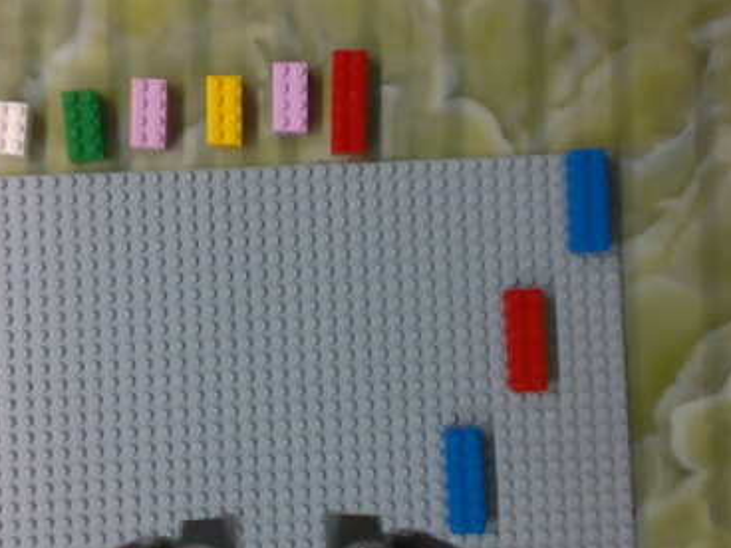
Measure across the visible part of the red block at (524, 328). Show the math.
Real size ≈ 4.6 cm
Edges: (523, 291), (528, 392)
Apparent size = √((528 − 523)² + (392 − 291)²) = 101 px
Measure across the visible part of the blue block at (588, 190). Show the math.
Real size ≈ 4.8 cm
Edges: (587, 149), (590, 252)
Apparent size = √((590 − 587)² + (252 − 149)²) = 103 px
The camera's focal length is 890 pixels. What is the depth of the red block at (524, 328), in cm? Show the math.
Distance = focal length × real size ÷ apparent size = 890 × 4.6 ÷ 101 = 40.5 cm
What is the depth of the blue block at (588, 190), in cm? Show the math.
Distance = focal length × real size ÷ apparent size = 890 × 4.8 ÷ 103 = 41.5 cm
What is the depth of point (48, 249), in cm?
41.8
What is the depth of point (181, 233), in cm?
41.9
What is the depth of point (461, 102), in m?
0.425
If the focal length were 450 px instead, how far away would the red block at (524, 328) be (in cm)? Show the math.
Distance = focal length × real size ÷ apparent size = 450 × 4.6 ÷ 101 = 20.5 cm
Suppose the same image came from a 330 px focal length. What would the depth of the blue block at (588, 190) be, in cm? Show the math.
Distance = focal length × real size ÷ apparent size = 330 × 4.8 ÷ 103 = 15.4 cm
